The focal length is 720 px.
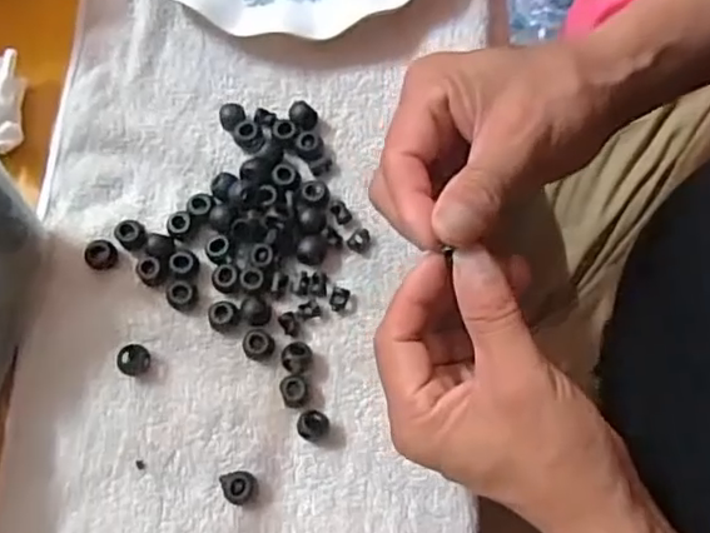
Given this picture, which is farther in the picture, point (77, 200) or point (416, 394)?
point (77, 200)

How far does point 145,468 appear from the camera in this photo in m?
0.350

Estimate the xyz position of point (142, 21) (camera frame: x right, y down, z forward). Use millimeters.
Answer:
(-119, -137, 417)

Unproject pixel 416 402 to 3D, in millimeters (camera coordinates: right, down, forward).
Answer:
(25, 55, 290)

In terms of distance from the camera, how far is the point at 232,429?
35.3cm

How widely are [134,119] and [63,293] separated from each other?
10.1cm

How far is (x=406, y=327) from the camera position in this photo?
29.7 centimetres

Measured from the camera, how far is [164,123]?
1.306 feet

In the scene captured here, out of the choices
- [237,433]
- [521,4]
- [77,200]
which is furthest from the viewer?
[521,4]

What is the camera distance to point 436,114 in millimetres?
300

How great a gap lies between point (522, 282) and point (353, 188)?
14.8 centimetres

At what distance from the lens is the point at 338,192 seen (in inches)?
15.28

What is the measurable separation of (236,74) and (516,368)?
0.777 feet

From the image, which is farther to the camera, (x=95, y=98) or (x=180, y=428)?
(x=95, y=98)

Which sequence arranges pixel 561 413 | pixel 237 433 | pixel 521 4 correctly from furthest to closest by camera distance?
pixel 521 4 > pixel 237 433 > pixel 561 413

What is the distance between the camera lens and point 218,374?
0.361 meters

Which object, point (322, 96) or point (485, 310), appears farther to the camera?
point (322, 96)

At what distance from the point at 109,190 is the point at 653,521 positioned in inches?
12.14

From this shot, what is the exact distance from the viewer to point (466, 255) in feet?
0.953

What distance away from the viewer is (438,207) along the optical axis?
0.947ft

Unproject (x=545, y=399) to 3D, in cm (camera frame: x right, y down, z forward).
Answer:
(7.4, 5.1, 27.3)

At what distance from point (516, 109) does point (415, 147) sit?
0.146 ft

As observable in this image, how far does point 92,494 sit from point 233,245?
138mm
